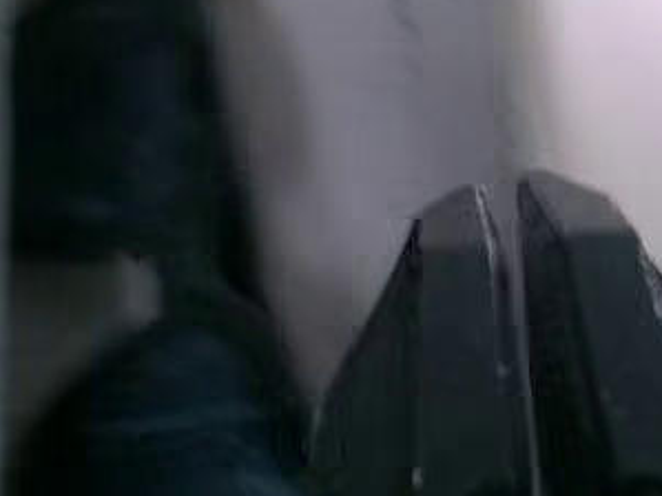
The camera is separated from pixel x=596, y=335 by 7 cm.
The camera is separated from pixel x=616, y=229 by 8 cm.
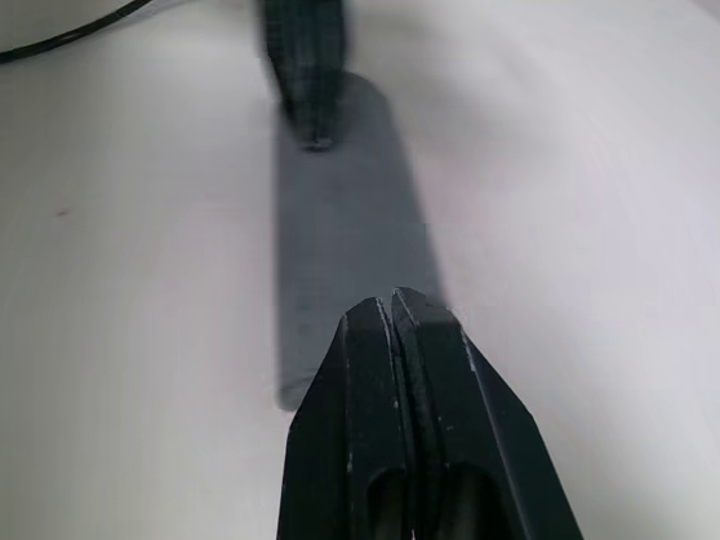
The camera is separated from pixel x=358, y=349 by 7 cm.
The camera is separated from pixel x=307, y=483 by 6 cm.
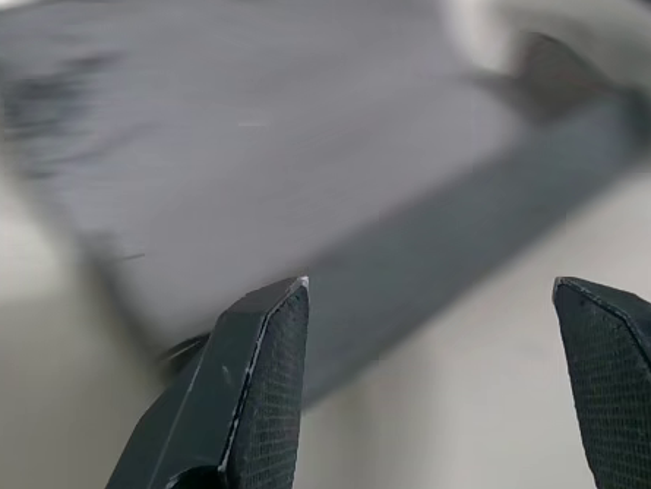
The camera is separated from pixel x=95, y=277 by 15 cm.
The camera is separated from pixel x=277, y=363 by 8 cm.
